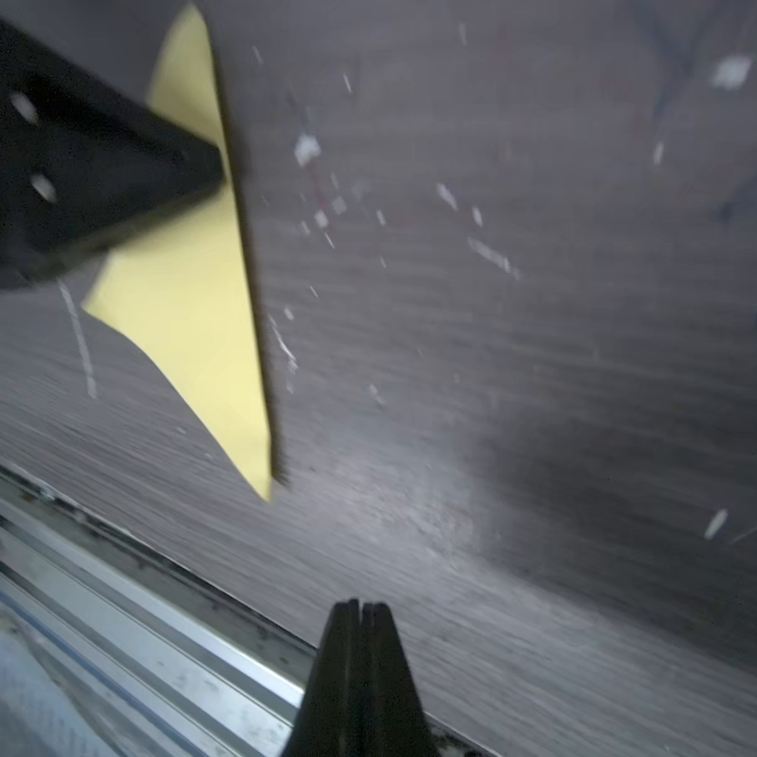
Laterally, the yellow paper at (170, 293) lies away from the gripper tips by 10 cm left.
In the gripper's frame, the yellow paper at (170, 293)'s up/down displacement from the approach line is 3 cm up.
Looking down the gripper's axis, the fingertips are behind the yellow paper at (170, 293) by 13 cm.
